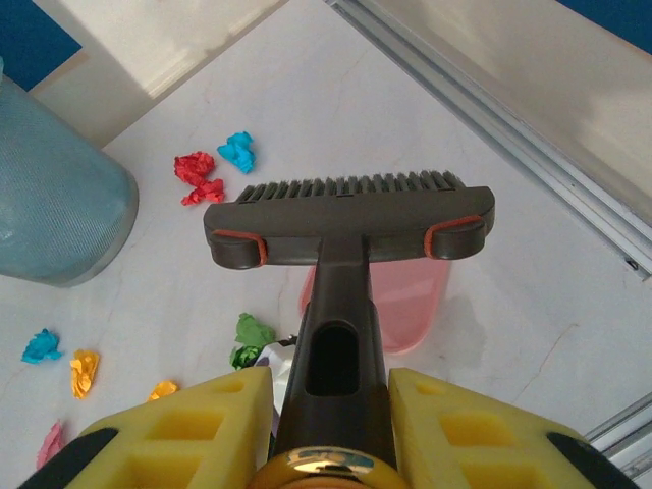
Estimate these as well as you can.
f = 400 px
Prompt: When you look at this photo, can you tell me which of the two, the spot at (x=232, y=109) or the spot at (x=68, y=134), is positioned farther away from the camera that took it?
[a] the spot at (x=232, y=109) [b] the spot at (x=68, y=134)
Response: [a] the spot at (x=232, y=109)

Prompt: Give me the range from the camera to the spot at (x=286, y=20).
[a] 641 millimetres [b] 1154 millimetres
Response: [a] 641 millimetres

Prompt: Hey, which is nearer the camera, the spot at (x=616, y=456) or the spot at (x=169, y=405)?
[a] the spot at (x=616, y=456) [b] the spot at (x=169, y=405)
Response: [b] the spot at (x=169, y=405)

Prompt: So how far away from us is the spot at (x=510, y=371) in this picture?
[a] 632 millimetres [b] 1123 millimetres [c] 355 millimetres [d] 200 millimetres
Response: [c] 355 millimetres

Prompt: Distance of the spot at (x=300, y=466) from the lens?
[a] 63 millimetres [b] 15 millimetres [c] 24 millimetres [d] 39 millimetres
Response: [a] 63 millimetres

